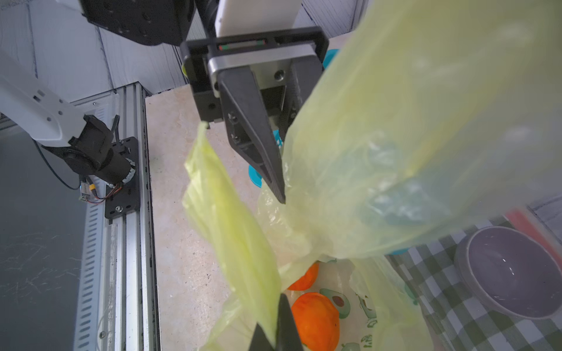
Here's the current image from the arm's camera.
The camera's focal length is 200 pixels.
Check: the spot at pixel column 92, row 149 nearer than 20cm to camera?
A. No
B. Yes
A.
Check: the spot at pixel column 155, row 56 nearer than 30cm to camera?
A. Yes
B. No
B.
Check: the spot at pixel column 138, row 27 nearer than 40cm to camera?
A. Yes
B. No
A.
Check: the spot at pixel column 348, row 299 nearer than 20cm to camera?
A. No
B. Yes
A.
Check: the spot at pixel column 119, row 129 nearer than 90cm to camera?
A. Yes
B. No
A.
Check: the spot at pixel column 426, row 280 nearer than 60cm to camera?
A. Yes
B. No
A.
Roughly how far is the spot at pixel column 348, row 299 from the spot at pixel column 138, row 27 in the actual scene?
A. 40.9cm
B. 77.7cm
A.
